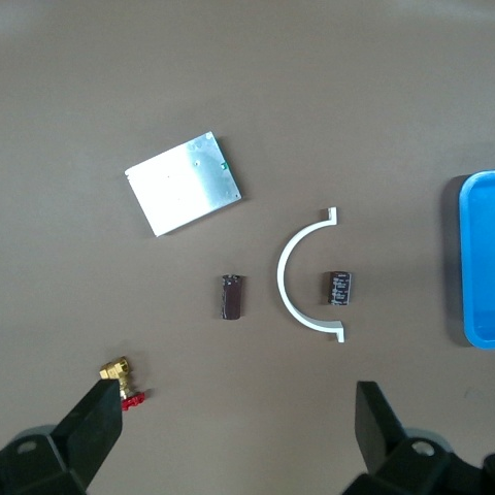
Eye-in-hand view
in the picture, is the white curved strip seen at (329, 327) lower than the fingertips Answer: No.
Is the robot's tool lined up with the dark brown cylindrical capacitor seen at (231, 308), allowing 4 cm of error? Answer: No.
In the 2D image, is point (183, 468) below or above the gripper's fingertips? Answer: Below.
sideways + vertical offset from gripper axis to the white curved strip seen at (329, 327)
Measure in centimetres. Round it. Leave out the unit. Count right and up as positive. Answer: (+11, -9)
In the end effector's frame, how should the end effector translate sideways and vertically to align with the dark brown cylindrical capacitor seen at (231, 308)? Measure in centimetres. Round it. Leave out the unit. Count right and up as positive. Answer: (-4, -6)
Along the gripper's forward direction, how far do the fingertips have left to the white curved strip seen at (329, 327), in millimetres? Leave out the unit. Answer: 423
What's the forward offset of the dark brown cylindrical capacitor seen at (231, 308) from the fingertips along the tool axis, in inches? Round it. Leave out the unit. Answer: 16
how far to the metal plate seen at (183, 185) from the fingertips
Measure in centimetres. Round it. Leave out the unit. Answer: 42
